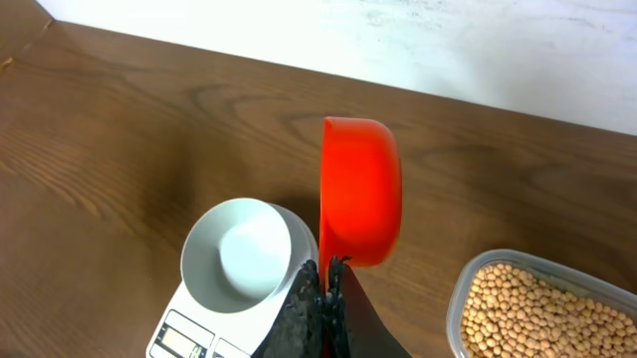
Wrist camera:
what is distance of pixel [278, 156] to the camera 19 inches
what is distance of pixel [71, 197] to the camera 20 inches
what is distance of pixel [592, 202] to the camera 15 inches
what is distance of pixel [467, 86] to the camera 17 inches
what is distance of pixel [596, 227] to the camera 14 inches
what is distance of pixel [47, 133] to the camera 24 inches
